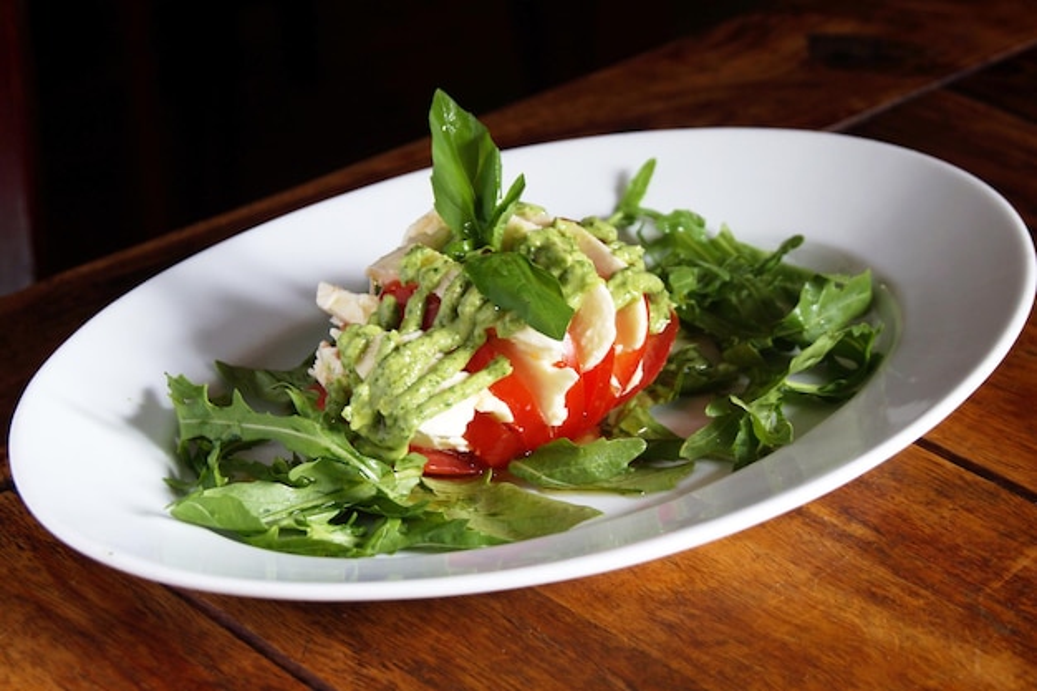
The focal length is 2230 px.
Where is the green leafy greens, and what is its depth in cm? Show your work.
Location: (396, 509)
Edge pixels: (178, 489), (868, 290)
Size in pixels = √((868 − 178)² + (489 − 290)²) = 718 px
Physical size ≈ 19.2 cm
Depth = focal length × physical size ÷ size in pixels = 2230 × 19.2 ÷ 718 = 59.6 cm
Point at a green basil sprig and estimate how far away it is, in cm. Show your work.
Location: (486, 219)
Edge pixels: (433, 100), (555, 338)
Size in pixels = √((555 − 433)² + (338 − 100)²) = 267 px
Physical size ≈ 7.2 cm
Depth = focal length × physical size ÷ size in pixels = 2230 × 7.2 ÷ 267 = 60.1 cm
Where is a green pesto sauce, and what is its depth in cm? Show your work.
Location: (459, 332)
Edge pixels: (333, 405), (622, 242)
Size in pixels = √((622 − 333)² + (405 − 242)²) = 332 px
Physical size ≈ 8.7 cm
Depth = focal length × physical size ÷ size in pixels = 2230 × 8.7 ÷ 332 = 58.4 cm
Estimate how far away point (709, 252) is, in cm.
69.2
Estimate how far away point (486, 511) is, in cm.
57.3
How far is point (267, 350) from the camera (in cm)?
66.5
